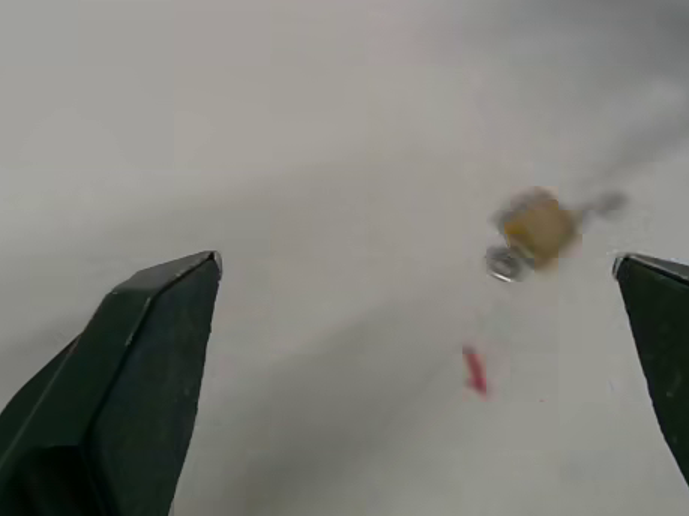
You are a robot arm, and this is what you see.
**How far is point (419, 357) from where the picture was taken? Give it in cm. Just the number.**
17.3

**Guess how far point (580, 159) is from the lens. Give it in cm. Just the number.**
23.5

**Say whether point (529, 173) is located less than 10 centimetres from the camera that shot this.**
No

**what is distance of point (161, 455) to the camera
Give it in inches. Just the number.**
3.0

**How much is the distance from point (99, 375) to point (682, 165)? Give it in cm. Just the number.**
26.6

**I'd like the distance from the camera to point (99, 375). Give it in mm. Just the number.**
65

